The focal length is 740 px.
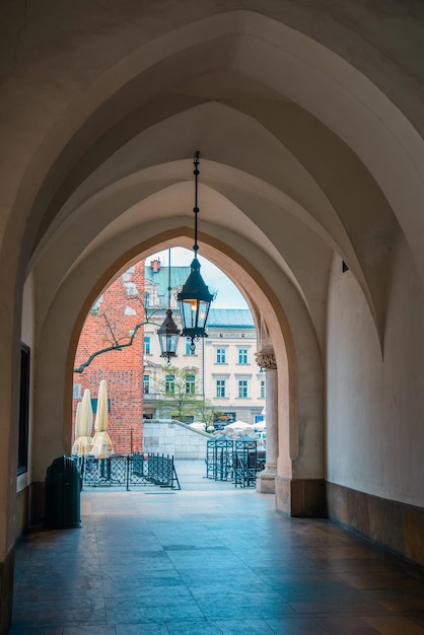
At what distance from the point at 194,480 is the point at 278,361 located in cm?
785

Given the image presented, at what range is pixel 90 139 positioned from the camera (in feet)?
20.9

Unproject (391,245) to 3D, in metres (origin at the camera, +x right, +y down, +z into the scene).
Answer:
(2.21, -0.88, 9.16)

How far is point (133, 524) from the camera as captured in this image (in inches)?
422

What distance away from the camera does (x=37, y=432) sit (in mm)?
11469

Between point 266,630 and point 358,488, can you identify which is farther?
point 358,488

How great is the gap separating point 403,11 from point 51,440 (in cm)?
821

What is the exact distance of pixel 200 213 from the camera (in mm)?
12039

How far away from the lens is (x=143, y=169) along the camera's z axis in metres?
8.98

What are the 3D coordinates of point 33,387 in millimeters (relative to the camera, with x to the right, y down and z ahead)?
(-2767, 1096, 11516)

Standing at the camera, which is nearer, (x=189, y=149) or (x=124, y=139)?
(x=124, y=139)

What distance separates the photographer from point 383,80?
18.4 feet

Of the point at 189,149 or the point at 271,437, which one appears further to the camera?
the point at 271,437

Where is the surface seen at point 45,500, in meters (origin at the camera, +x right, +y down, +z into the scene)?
(-2.45, 2.69, 10.90)

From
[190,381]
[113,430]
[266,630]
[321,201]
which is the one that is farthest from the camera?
[190,381]

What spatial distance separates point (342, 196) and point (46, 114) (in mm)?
4267

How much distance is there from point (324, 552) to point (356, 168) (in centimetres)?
445

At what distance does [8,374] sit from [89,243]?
5.96 meters

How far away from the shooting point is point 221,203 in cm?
1119

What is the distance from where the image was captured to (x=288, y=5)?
556 cm

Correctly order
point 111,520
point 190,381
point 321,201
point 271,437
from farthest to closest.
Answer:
1. point 190,381
2. point 271,437
3. point 111,520
4. point 321,201

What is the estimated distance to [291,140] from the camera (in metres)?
7.99

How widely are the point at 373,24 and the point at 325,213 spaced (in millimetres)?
3543
